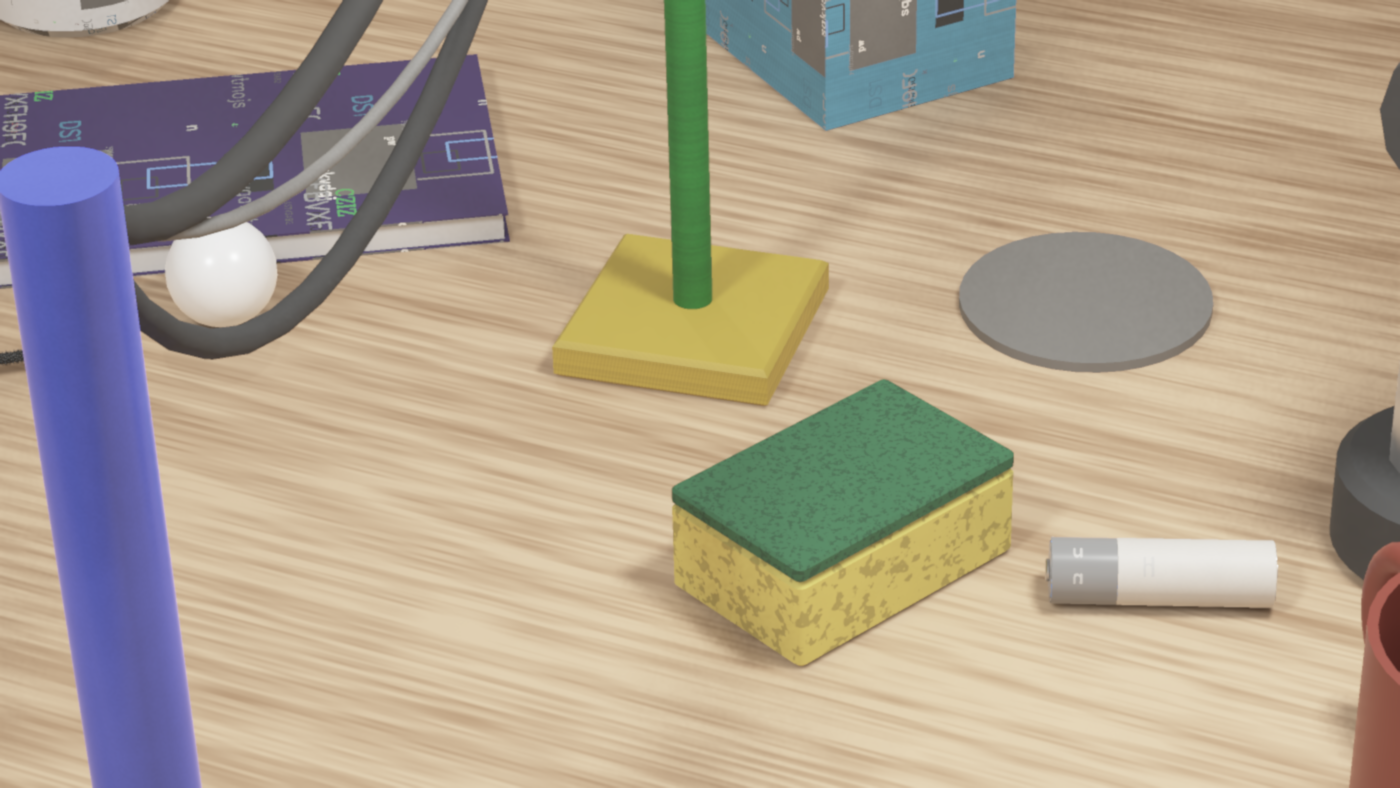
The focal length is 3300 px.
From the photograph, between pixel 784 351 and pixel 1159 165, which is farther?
pixel 1159 165

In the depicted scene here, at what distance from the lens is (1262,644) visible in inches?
40.17

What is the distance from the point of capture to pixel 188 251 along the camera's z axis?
116.8 cm

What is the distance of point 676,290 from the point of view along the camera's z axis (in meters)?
1.164

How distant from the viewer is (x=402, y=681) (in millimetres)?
1014

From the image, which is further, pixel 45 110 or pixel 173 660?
pixel 45 110

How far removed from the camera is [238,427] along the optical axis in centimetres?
113.5

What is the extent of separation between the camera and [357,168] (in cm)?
126.2

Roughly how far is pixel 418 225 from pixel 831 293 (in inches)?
6.21

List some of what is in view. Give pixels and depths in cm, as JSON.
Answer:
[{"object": "battery", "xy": [1161, 572], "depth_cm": 102.5}, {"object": "ball", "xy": [222, 276], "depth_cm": 116.5}]

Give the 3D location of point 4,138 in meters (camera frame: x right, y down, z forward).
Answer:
(-0.272, -0.100, 1.289)

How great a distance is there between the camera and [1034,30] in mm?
1374

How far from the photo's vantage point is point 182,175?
1260 mm

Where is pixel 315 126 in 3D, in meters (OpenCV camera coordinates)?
(-0.151, -0.105, 1.291)

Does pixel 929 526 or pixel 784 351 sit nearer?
pixel 929 526

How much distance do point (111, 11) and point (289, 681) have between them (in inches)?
18.01

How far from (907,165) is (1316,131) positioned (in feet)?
0.535

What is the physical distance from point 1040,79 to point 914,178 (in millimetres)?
97
